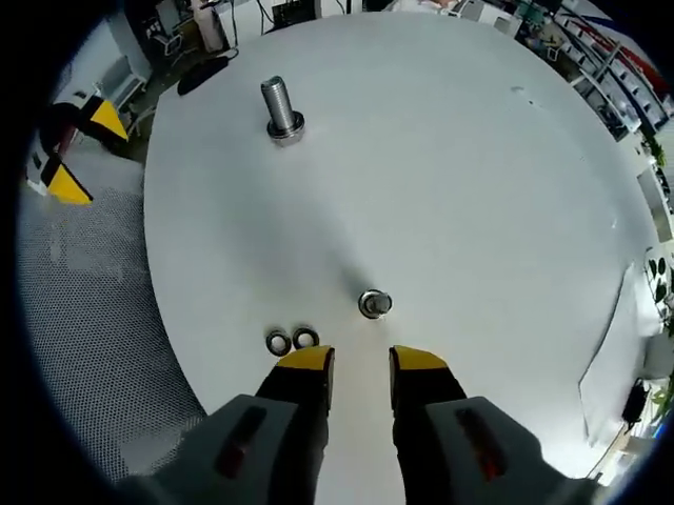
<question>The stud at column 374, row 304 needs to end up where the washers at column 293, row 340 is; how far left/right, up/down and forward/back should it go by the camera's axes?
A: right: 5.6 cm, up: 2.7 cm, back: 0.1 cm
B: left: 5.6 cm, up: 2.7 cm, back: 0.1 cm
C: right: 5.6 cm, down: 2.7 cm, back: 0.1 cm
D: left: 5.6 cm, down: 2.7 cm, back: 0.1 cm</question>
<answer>D: left: 5.6 cm, down: 2.7 cm, back: 0.1 cm</answer>
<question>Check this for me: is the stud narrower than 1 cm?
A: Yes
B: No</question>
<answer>B: No</answer>
